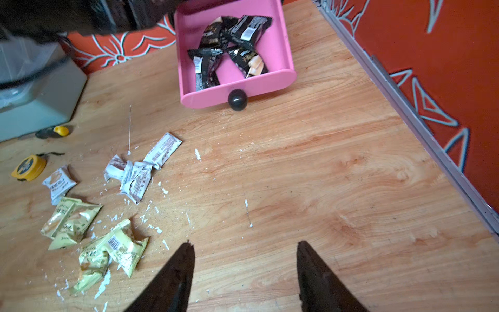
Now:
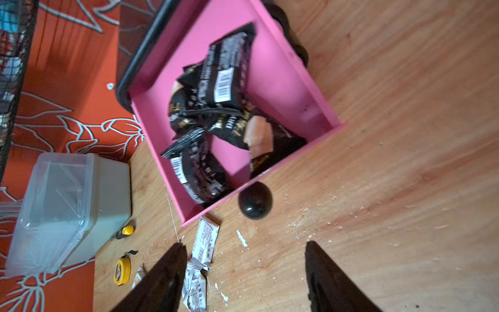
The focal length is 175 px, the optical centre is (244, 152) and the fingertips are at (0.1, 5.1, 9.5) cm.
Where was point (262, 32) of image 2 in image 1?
[274, 26]
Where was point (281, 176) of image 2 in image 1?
[242, 123]
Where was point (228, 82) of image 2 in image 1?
[251, 33]
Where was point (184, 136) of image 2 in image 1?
[209, 49]
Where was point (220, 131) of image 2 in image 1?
[234, 55]
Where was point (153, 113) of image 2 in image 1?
[183, 29]
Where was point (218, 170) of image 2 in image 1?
[216, 82]
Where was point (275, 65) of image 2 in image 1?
[274, 44]
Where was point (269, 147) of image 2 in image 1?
[258, 72]
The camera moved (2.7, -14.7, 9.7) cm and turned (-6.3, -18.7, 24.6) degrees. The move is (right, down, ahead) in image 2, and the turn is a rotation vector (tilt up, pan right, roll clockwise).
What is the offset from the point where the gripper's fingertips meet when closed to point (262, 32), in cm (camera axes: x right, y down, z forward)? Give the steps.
Same point in image 1: (274, 26)
Lens distortion: small, but non-square pixels can throw off triangulation
Depth by eye ≈ 15.3 cm
Right of the camera ≈ 1.6 cm
Down from the camera ≈ -9.7 cm
Offset = (right, down, depth) - fingertips = (1.6, -9.7, 15.3) - (0.1, 5.1, 9.5) = (1.5, -14.8, 5.8) cm
Would closing now pinch that exact spot? no
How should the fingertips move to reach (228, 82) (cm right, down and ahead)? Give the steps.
Same point in image 1: (251, 33)
Lens distortion: small, but non-square pixels can throw off triangulation
Depth by eye ≈ 14.0 cm
Right of the camera ≈ -1.3 cm
Down from the camera ≈ -5.2 cm
Offset = (right, down, depth) - fingertips = (-1.3, -5.2, 14.0) - (0.1, 5.1, 9.5) = (-1.4, -10.3, 4.5) cm
Would closing now pinch that exact spot? no
